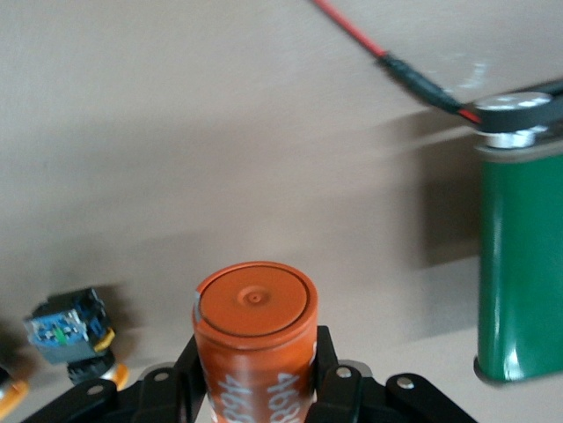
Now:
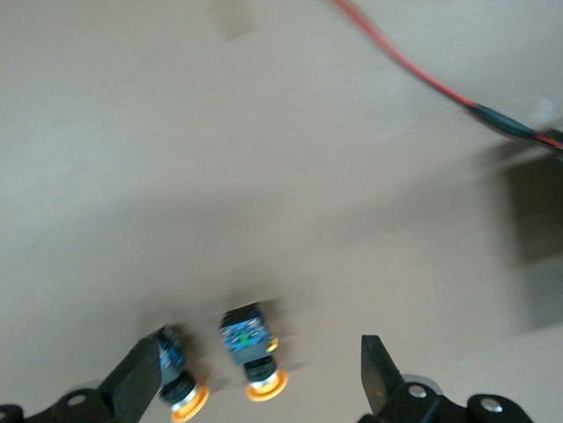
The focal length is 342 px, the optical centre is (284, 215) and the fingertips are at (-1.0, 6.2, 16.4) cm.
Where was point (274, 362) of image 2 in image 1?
[113, 359]
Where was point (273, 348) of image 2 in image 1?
[105, 345]
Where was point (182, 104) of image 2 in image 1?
out of view
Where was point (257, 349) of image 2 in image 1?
[77, 349]
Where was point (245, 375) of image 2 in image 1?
[68, 376]
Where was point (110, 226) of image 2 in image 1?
out of view
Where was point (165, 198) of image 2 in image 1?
out of view
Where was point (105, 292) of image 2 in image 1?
out of view
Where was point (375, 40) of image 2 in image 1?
out of view
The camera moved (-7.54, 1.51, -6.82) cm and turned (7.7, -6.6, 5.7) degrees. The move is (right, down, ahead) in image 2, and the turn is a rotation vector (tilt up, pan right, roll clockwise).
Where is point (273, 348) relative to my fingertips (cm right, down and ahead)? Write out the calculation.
In image 1: (105, 345)
Lens distortion: small
Corrected for the turn = (105, 345) rotated by (-7.7, 6.6, -5.7) degrees = (159, 408)
Shift in x = 159 - 273 = -114 px
Pixels from centre = 159 - 284 = -125 px
Depth = (focal length · move right - pixels from centre · move ahead) / shift = (342 · (-7.54) - (-125) · (-6.82)) / (-114) = (-2578.68 - 852.5) / (-114) = -3431.18 / (-114) = 30.1 cm
Right of the camera = (x - centre x) · depth / focal length = (273 - 284) · 30.1 / 342 = -1.0 cm
Down from the camera = (y - centre y) · depth / focal length = (348 - 215) · 30.1 / 342 = 11.7 cm
Offset = (right, down, depth) - fingertips = (-1.0, 11.7, 30.1) - (-1.0, 6.2, 16.4) = (0.0, 5.5, 13.7) cm
Between the fingers? no
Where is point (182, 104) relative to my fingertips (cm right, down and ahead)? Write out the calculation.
In image 1: out of view, so can't triangulate
Depth ≈ 26.7 cm
Right of the camera = (x - centre x) · depth / focal length = (182 - 284) · 26.7 / 342 = -8.0 cm
Down from the camera = (y - centre y) · depth / focal length = (104 - 215) · 26.7 / 342 = -8.7 cm
Offset = (right, down, depth) - fingertips = (-8.0, -8.7, 26.7) - (-1.0, 6.2, 16.4) = (-7.0, -14.9, 10.3) cm
Between the fingers? no
